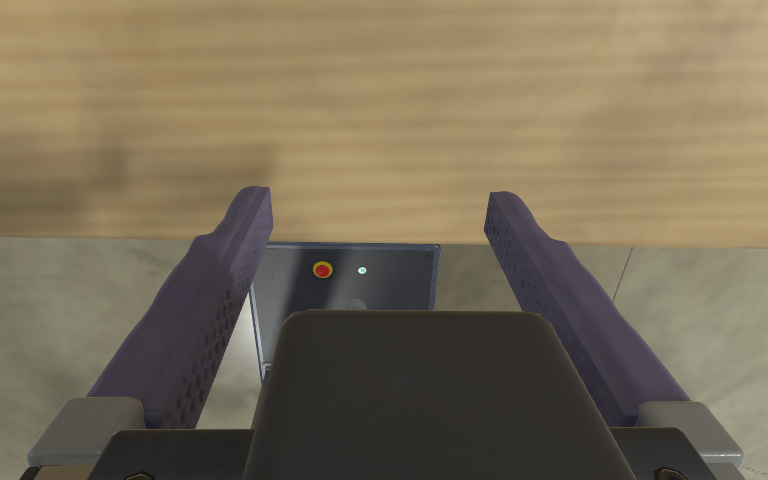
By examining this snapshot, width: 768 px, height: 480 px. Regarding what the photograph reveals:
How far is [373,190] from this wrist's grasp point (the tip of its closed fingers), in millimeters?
133

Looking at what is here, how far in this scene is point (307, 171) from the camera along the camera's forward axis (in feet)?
0.955

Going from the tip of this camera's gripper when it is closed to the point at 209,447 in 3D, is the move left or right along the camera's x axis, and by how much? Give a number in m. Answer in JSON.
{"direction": "left", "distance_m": 0.022}

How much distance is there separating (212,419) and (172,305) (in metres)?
1.874

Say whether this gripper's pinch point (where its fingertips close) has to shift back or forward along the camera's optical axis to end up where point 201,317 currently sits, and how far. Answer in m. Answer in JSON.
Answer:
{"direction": "back", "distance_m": 0.071}

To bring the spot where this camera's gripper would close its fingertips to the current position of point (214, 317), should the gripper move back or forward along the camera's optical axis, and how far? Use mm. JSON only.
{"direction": "back", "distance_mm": 67}

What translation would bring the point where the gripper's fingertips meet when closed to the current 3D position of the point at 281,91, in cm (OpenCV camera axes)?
(-6.0, -7.7, 9.7)

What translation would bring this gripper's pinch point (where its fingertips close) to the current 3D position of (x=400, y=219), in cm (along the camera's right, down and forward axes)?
(1.3, -0.3, 14.3)

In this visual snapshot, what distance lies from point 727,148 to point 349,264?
86.2 cm

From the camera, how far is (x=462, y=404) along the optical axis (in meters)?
0.039

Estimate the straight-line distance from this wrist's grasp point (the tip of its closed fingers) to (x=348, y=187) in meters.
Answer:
0.133

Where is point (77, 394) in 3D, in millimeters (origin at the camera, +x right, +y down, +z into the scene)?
(-1132, 571, 1637)

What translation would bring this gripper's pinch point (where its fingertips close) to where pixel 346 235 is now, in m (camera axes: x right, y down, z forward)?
(-0.025, 0.008, 0.148)

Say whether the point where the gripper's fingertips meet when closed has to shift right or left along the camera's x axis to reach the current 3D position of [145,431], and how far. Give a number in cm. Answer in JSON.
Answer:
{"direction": "left", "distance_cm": 3.1}

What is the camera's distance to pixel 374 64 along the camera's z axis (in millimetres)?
260

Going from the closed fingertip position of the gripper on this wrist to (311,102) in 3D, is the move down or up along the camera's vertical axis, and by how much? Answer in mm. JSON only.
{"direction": "up", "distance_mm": 72}

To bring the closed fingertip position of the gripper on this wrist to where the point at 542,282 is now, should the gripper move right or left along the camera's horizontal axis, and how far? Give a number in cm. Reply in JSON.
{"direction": "right", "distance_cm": 4.3}

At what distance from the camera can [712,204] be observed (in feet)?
1.029

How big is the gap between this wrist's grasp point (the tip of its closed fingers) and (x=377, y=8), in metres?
0.140

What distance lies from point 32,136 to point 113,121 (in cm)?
5.2
